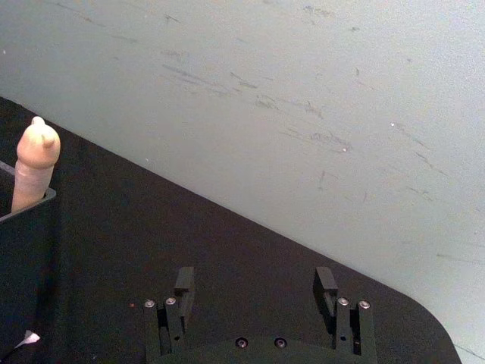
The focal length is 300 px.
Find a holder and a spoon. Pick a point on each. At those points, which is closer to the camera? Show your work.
Holder: pixel (27, 249), depth ≈ 16.3 cm
Spoon: pixel (36, 159), depth ≈ 14.0 cm
Comparison: 14.0 < 16.3
Closer to the camera: spoon
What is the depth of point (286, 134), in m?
0.397
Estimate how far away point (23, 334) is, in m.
0.212
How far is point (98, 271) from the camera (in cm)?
29.5
